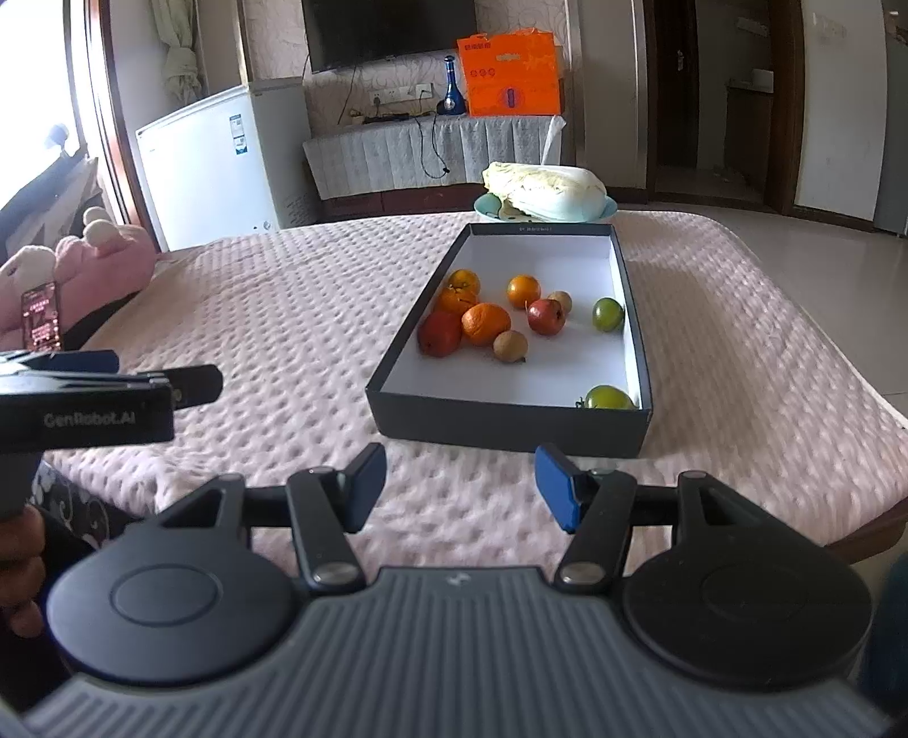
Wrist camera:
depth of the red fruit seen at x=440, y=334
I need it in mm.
It's 333 millimetres away.
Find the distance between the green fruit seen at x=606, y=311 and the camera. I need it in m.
Around 0.338 metres.
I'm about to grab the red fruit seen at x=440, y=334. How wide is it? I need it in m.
Something like 0.035 metres.
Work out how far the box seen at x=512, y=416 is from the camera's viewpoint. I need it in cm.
Maybe 23.9 centimetres.
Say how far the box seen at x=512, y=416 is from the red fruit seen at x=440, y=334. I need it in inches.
approx 4.6 inches
